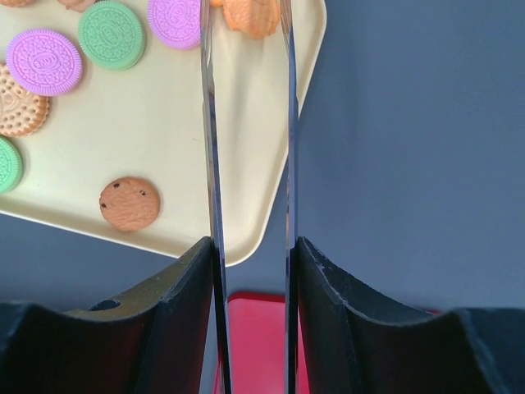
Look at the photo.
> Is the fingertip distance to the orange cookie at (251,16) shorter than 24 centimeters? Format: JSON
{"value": true}
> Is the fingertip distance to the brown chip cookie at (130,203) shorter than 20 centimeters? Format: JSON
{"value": true}
